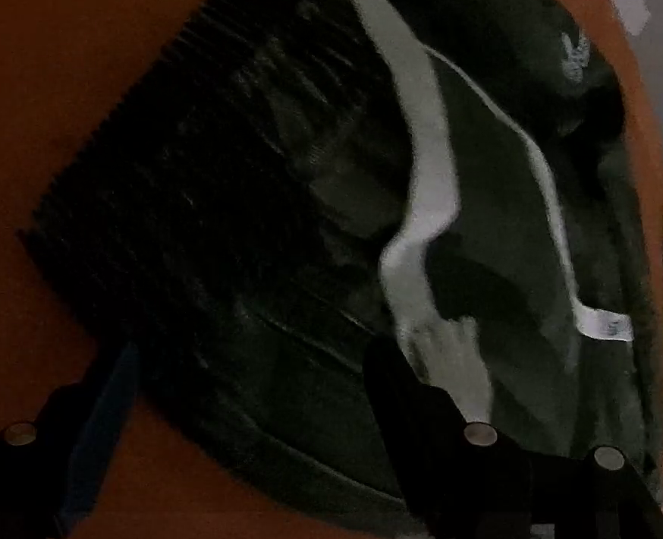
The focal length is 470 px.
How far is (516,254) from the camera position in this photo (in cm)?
24.8

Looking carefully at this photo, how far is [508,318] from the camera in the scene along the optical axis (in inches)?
9.68

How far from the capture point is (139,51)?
167mm

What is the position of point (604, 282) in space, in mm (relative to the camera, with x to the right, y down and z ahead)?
(237, 17, 355)

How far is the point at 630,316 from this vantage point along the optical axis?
39.8cm

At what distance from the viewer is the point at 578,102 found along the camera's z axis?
0.339 m

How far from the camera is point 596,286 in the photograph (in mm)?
345

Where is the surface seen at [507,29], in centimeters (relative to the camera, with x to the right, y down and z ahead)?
(12.5, -15.4, 27.0)

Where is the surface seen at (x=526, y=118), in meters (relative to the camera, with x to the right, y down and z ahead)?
(0.141, -0.100, 0.299)

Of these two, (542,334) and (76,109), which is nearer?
(76,109)

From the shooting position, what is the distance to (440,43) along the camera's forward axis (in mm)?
240

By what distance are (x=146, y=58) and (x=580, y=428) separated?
1.333 ft

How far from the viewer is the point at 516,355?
252mm

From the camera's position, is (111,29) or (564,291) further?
(564,291)

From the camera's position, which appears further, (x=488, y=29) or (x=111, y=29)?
(x=488, y=29)

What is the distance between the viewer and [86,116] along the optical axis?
6.05 inches

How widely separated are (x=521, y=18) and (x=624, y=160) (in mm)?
199

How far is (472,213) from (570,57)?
21.9 centimetres

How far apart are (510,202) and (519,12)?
150 mm

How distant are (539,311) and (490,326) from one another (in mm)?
59

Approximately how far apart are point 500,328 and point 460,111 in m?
0.114
